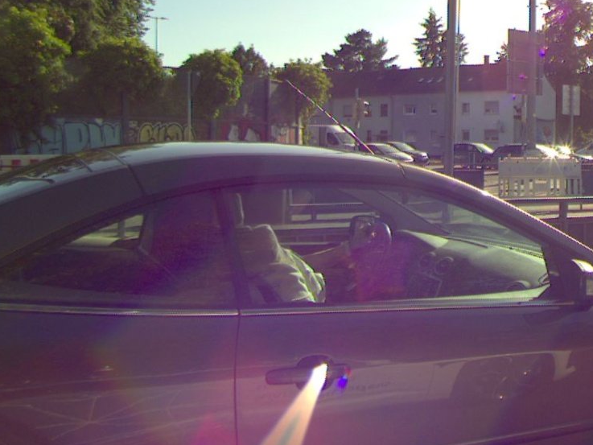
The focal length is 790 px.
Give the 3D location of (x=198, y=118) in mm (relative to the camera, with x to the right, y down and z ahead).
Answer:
(-2923, -3155, 25772)

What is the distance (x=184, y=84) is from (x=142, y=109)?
3005 mm

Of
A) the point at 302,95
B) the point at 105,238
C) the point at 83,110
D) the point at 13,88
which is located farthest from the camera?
the point at 302,95

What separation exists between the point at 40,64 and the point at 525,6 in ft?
64.9

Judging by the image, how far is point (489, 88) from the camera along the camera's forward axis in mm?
76088

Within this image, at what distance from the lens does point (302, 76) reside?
30714mm

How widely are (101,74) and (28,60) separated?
1.87 m

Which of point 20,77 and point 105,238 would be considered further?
point 20,77

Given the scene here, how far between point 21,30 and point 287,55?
11.5 meters

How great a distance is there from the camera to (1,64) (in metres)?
21.6

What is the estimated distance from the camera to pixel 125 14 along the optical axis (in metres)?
52.3

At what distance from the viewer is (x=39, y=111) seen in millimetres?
22850

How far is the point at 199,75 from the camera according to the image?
2517cm

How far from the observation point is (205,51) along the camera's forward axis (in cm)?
2527

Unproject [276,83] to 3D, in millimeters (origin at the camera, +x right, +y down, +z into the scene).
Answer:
(-687, -5058, 30509)

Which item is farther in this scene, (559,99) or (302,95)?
(302,95)

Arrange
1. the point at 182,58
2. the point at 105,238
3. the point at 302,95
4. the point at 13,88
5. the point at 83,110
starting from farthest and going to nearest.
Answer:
the point at 302,95, the point at 182,58, the point at 83,110, the point at 13,88, the point at 105,238

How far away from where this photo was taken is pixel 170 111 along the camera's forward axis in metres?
25.1

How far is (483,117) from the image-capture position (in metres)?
76.9

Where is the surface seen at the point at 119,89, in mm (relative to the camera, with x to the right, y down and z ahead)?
(-4812, -3658, 23798)

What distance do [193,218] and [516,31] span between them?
32462 mm

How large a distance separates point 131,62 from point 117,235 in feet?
68.0
